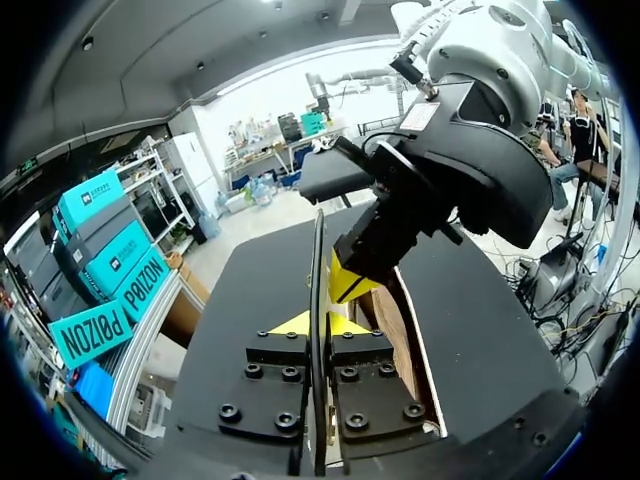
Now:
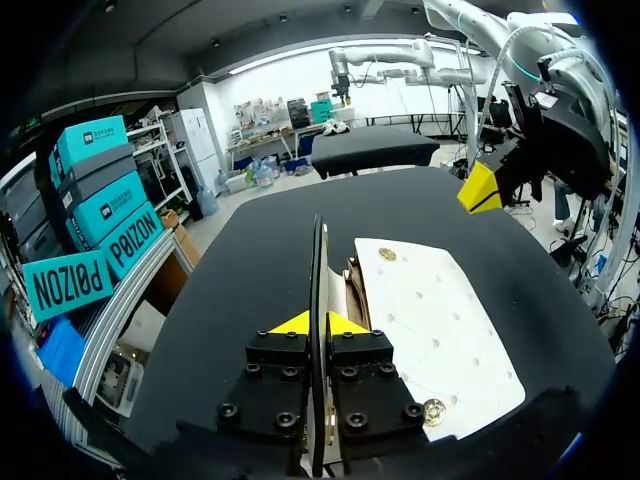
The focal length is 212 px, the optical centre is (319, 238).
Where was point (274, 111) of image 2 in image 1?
[266, 127]
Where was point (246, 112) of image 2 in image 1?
[238, 131]
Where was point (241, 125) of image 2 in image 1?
[235, 144]
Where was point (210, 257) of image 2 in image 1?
[212, 306]
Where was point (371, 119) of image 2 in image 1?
[362, 125]
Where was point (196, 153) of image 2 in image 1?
[193, 178]
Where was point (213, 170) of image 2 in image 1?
[212, 192]
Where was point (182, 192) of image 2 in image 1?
[184, 218]
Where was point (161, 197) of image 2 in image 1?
[164, 225]
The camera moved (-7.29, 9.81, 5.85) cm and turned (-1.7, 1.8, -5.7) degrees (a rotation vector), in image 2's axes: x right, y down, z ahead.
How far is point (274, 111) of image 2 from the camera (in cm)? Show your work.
Same point in image 1: (266, 127)
Lens distortion: too large to triangulate
Depth ≈ 397.3 cm
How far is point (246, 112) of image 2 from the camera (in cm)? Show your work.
Same point in image 1: (238, 131)
Lens distortion: too large to triangulate
Depth ≈ 394.8 cm
